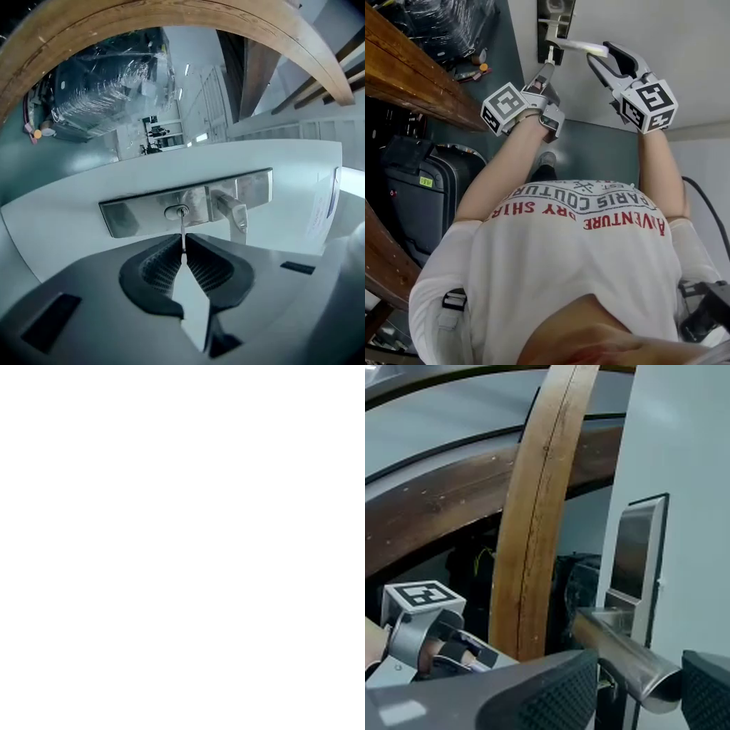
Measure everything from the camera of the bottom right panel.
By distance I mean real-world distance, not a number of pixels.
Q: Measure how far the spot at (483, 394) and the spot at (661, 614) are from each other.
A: About 254.2 centimetres
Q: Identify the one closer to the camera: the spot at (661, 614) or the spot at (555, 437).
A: The spot at (661, 614)
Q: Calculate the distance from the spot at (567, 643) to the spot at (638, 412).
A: About 114.5 centimetres
